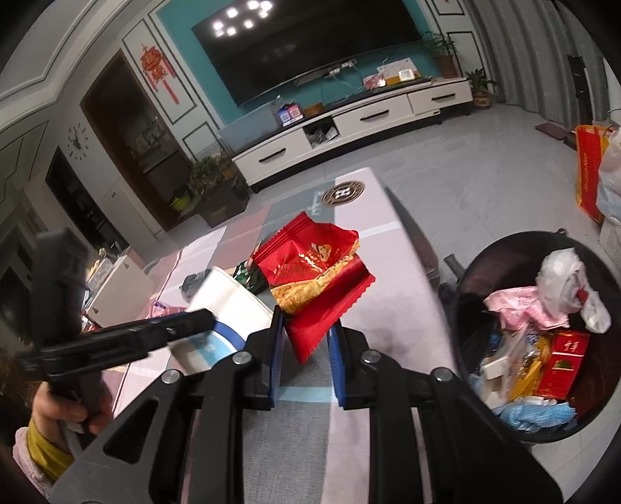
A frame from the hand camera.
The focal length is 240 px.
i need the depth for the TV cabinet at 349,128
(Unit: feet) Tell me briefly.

5.2 ft, roughly.

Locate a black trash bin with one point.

509,248

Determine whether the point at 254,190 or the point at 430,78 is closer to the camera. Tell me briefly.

Going with the point at 430,78.

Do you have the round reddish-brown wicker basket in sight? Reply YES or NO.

NO

